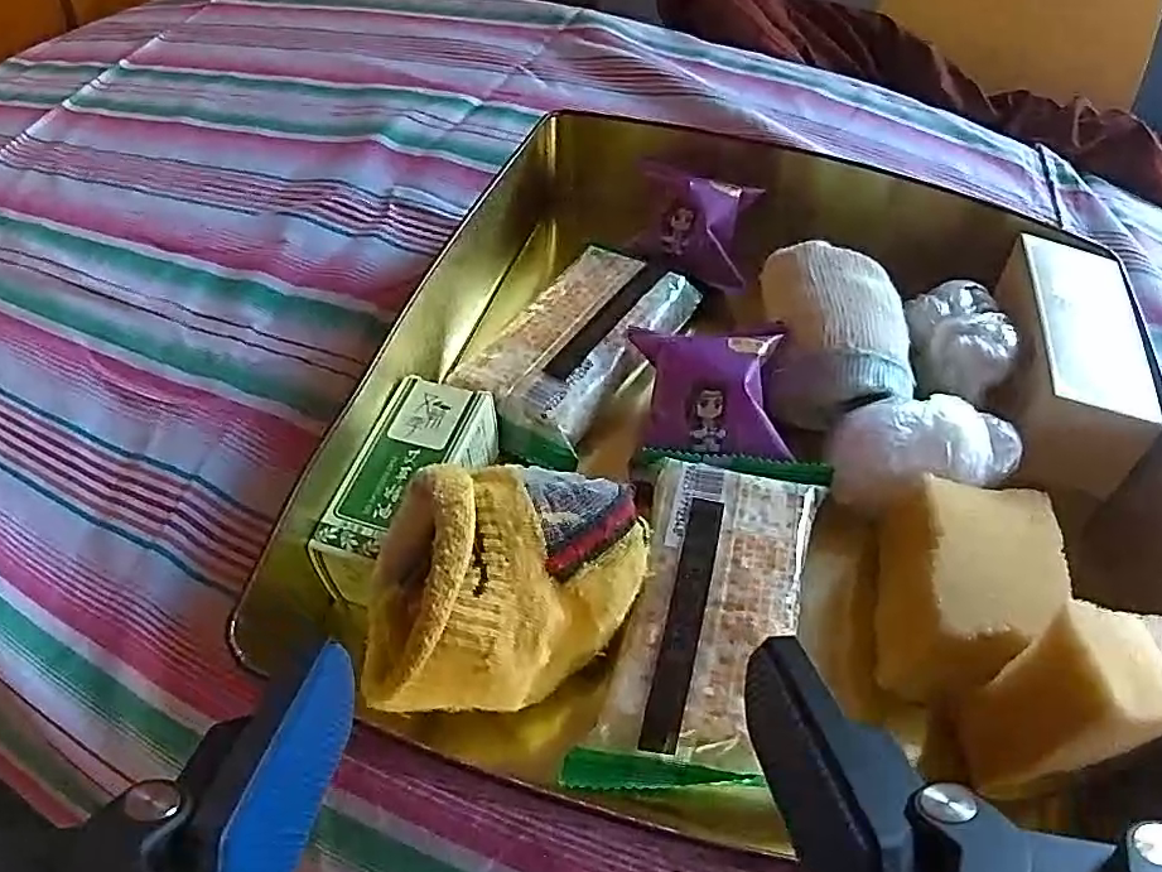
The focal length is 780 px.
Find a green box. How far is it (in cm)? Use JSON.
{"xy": [427, 420], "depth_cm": 23.9}
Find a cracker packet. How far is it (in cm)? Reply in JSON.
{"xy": [560, 359], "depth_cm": 26.9}
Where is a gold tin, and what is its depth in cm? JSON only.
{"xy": [567, 193], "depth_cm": 35.0}
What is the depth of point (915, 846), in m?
0.067
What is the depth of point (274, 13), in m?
0.525
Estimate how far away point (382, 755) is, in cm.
20.3
